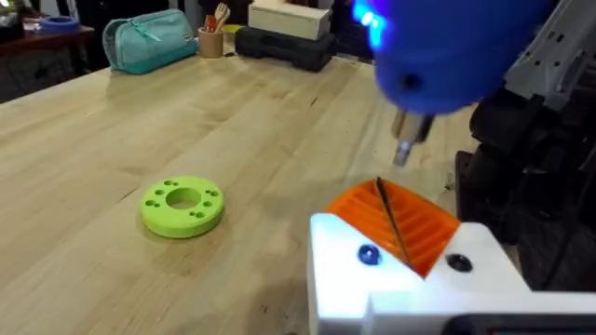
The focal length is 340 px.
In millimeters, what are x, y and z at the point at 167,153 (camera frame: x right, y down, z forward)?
(-184, -26, 488)

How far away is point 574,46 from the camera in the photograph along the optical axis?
346 millimetres

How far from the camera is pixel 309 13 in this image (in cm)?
84.5

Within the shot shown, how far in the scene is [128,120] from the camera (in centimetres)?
55.0

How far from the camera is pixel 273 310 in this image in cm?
30.8

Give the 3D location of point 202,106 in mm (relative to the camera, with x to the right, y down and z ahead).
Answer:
(-170, -118, 622)

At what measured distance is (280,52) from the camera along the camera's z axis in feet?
2.793

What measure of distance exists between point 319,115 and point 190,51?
1.273 ft

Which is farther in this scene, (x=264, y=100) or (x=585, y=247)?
(x=585, y=247)

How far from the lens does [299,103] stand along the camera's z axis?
68.1 centimetres

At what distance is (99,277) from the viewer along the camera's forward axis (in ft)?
1.028

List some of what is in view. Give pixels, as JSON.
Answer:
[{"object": "screwdriver", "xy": [447, 46]}]

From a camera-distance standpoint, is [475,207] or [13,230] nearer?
[13,230]

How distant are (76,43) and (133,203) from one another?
3.685 ft

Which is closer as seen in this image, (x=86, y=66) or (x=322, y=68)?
(x=322, y=68)

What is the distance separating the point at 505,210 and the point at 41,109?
70.1 centimetres

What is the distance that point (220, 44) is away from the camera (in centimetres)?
83.6

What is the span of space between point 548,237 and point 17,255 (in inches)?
74.08
